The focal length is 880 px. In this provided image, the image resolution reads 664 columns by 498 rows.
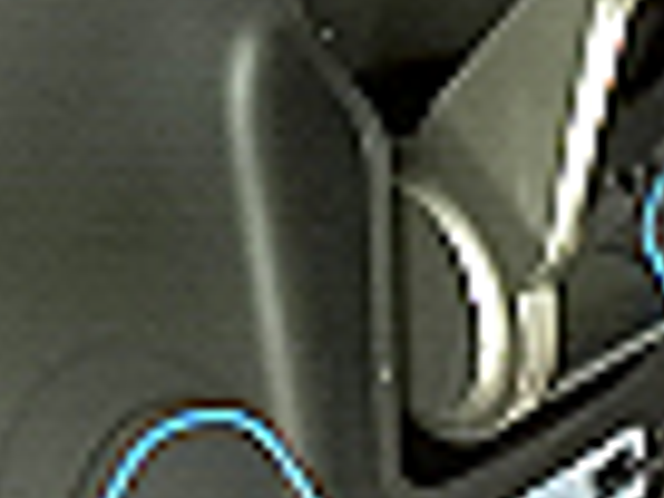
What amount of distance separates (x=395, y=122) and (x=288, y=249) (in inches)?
3.82

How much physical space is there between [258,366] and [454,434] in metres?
0.084

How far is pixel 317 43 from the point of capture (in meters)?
0.335

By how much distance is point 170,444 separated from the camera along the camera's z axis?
0.342 meters

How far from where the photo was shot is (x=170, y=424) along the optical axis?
0.322 meters

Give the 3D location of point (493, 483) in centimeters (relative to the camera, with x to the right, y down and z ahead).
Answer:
(8.5, 12.3, 45.6)

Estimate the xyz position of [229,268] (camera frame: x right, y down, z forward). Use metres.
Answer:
(-0.039, 0.007, 0.345)

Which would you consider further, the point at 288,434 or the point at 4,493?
the point at 288,434

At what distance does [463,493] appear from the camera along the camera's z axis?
15.99 inches

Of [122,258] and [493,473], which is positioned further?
[493,473]

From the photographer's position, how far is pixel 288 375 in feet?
1.204

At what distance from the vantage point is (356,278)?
1.115ft

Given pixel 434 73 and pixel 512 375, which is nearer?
pixel 512 375

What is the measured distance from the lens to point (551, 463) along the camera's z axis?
48.0 cm

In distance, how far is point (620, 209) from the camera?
1.046 feet

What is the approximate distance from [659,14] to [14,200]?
0.713 ft

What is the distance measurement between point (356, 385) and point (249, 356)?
4.5 centimetres

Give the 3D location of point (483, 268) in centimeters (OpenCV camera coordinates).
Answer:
(5.5, 0.7, 31.2)

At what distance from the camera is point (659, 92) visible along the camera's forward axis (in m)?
0.268

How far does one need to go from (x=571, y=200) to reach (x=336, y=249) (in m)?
0.094

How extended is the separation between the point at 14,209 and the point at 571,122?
7.28 inches
